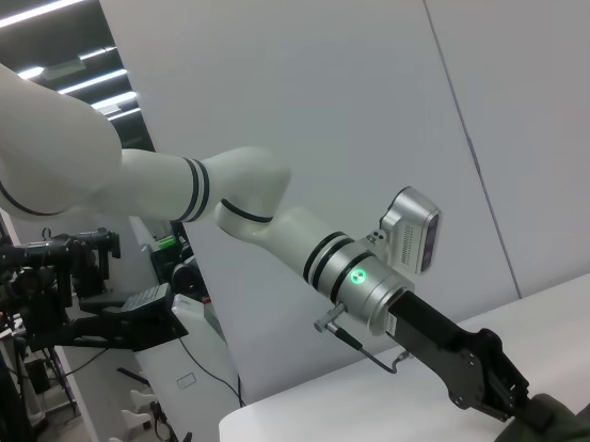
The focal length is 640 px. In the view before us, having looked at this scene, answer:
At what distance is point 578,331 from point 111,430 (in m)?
2.511

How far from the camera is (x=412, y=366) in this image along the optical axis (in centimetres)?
77.2

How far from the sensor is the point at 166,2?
81.9cm

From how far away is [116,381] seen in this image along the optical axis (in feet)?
9.867

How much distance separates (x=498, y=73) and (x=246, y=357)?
0.512m

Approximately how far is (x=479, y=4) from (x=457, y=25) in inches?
1.57

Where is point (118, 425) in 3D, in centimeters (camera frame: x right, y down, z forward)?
(-78.7, 91.4, 288.7)

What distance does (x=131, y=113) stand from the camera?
5260mm

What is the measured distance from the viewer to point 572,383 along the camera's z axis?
1.895 feet

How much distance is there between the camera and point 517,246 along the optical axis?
91.0cm

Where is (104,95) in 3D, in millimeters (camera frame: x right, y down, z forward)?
(-1540, -1012, 5233)

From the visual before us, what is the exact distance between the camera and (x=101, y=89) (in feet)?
17.150

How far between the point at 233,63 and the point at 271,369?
408mm

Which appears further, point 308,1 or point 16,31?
point 16,31

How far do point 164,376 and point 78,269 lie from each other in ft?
1.180

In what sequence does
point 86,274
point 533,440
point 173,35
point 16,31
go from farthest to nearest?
point 16,31
point 86,274
point 173,35
point 533,440

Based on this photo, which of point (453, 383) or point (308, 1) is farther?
point (308, 1)

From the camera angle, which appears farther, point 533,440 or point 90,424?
point 90,424

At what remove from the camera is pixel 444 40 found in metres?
0.870

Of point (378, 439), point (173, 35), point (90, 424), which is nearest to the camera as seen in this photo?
point (378, 439)

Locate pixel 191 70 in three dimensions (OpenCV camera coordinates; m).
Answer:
(-0.132, -0.192, 0.830)

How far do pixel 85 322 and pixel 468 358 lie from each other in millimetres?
1303

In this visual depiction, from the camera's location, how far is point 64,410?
156.31 inches
